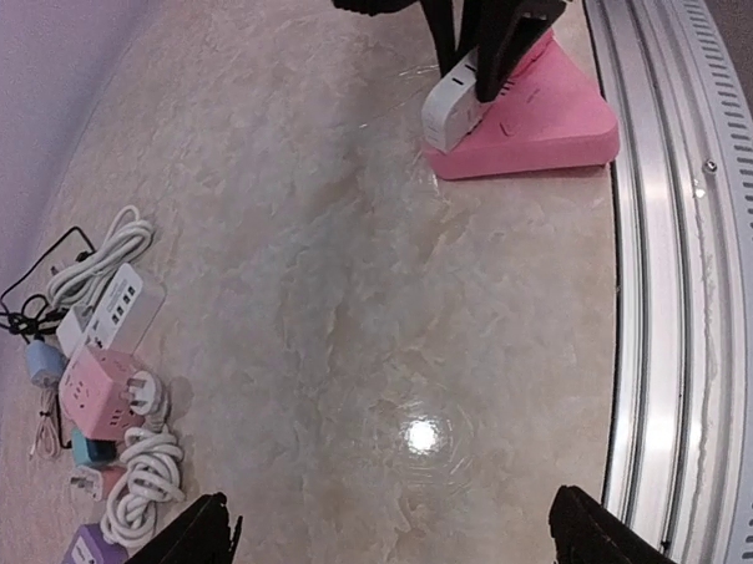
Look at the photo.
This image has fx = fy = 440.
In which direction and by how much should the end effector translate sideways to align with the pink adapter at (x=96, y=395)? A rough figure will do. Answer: 23cm to the left
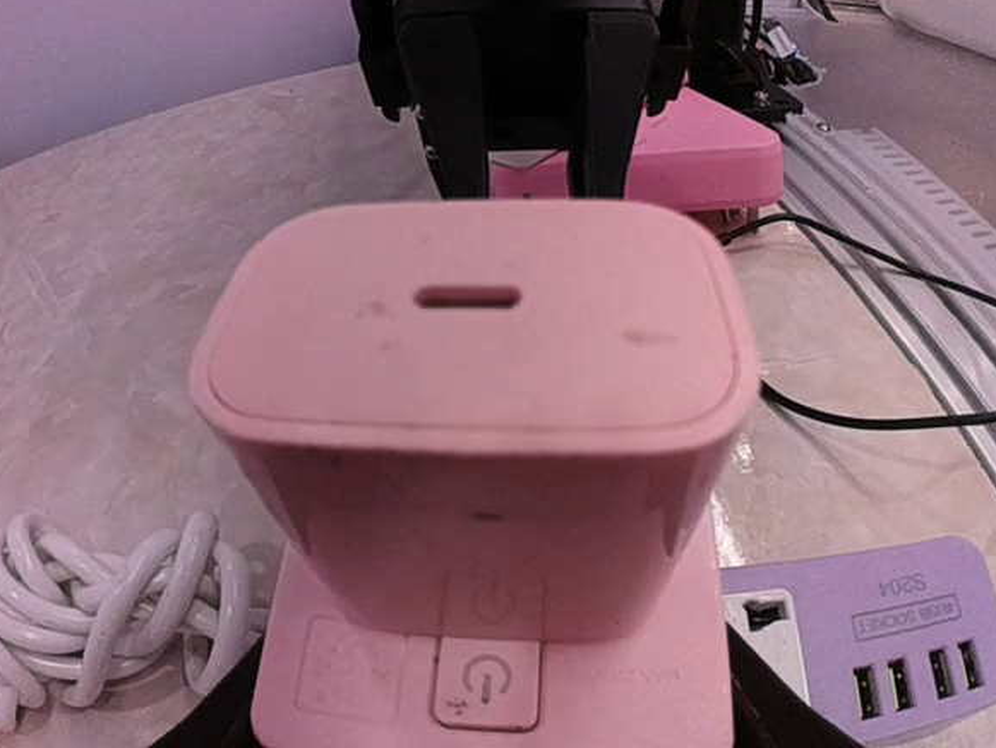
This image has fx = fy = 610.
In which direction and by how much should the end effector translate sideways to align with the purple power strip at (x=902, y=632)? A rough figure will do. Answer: 10cm to the right
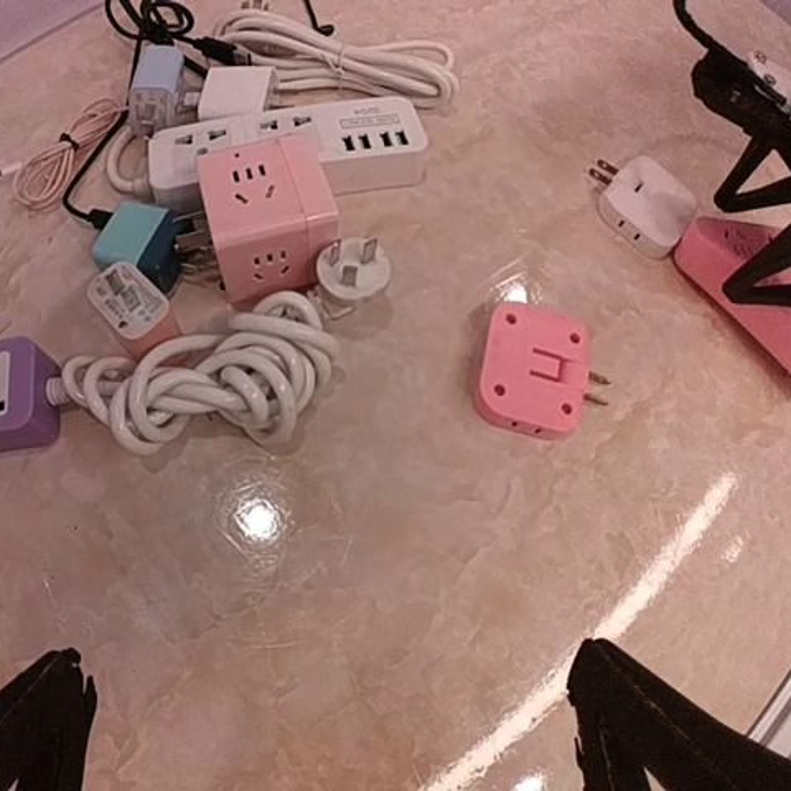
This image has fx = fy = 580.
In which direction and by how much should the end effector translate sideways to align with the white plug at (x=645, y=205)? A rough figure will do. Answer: 21cm to the right
